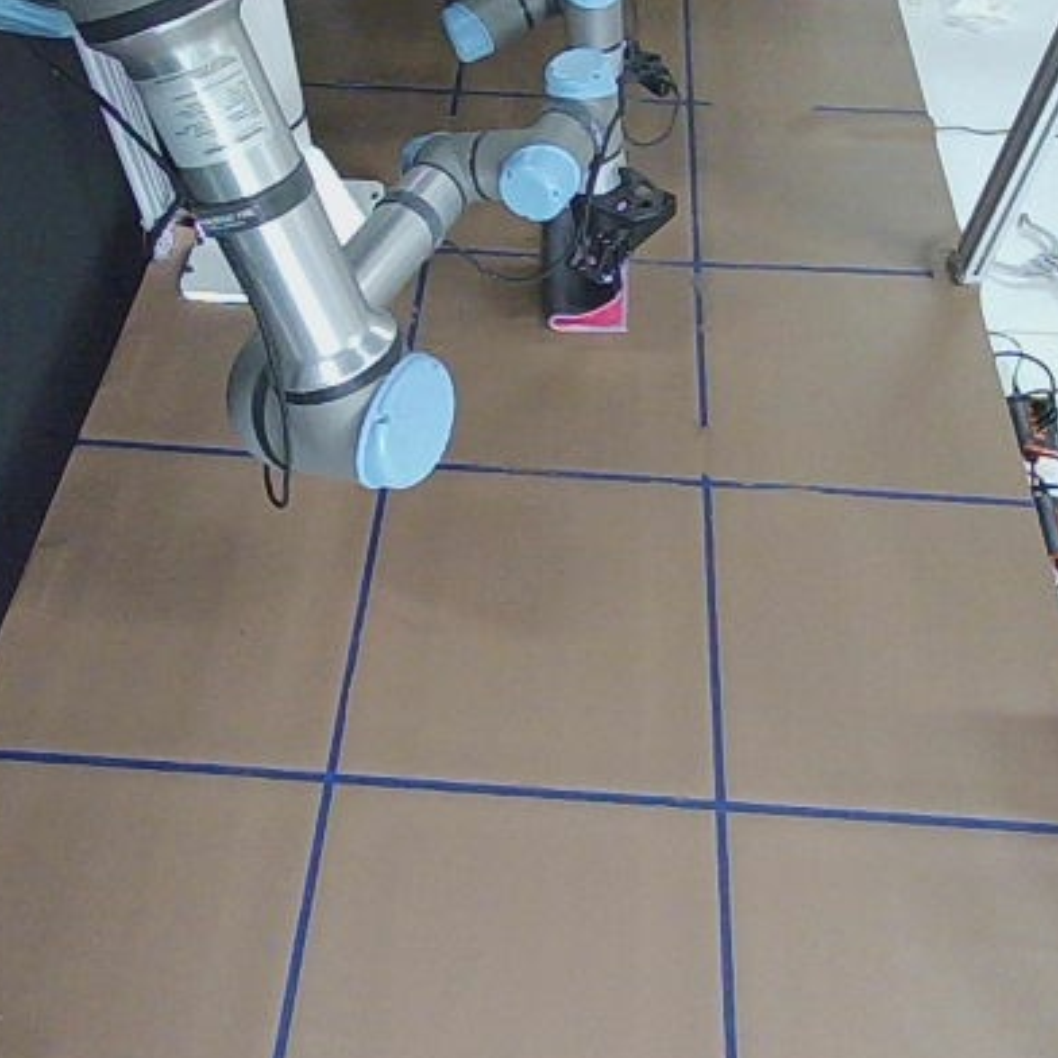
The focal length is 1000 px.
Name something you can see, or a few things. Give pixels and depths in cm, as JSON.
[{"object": "crumpled white tissue", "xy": [972, 12], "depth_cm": 203.9}, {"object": "grabber reach tool", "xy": [1043, 249], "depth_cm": 162.2}]
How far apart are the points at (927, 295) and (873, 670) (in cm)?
61.5
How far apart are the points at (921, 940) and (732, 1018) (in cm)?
19.5
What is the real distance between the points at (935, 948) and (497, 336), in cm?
89.1
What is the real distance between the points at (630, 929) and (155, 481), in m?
0.760
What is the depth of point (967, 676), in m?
1.086
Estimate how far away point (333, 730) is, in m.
1.050
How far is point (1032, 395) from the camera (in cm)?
139.1
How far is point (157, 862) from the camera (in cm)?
97.3
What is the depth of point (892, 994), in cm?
90.7
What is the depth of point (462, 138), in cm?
110.6
